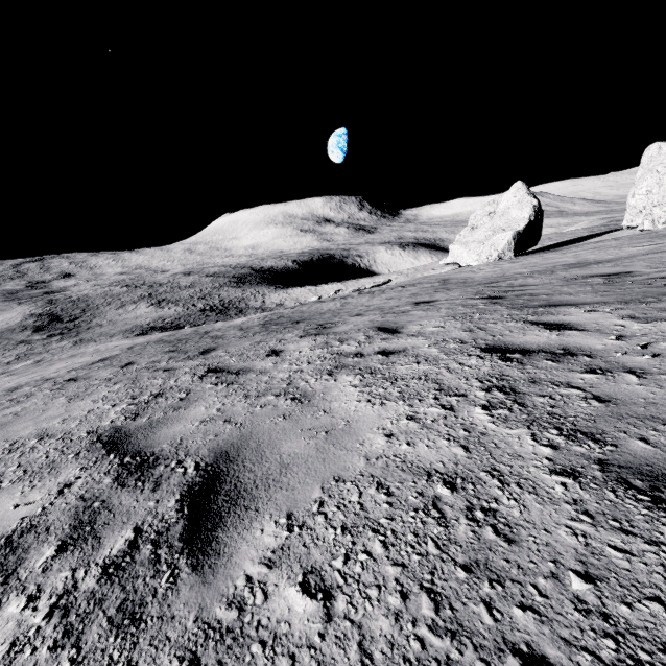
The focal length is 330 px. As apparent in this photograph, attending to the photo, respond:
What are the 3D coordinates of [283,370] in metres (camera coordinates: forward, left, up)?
(4.65, 0.69, -0.52)

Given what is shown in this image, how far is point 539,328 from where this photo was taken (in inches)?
160

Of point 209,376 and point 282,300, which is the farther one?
point 282,300

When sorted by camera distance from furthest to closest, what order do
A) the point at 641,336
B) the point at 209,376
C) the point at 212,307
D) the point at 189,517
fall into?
the point at 212,307 > the point at 209,376 > the point at 641,336 > the point at 189,517

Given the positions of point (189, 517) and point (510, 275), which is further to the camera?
point (510, 275)

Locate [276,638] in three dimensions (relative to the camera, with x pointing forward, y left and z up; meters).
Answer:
(1.18, 0.20, -1.08)

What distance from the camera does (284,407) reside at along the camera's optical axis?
3251mm

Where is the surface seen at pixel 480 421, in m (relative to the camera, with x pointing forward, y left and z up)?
(2.30, -1.02, -0.61)

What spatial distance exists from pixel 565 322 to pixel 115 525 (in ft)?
15.9

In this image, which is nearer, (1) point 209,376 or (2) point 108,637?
(2) point 108,637

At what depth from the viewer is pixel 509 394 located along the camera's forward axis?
2608 millimetres

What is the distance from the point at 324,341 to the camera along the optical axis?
19.0ft

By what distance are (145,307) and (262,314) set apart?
6345 cm

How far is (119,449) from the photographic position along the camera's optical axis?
2940 millimetres

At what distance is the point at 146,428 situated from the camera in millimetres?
3328

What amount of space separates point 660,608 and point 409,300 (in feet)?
34.5

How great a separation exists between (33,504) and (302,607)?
7.32 feet

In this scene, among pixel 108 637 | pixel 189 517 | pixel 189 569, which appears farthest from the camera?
pixel 189 517

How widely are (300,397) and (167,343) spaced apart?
899 cm

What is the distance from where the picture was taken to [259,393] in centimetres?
383

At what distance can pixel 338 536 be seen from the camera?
5.14 ft

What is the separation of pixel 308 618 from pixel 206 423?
2.27 meters

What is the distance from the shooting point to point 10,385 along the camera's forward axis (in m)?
8.39
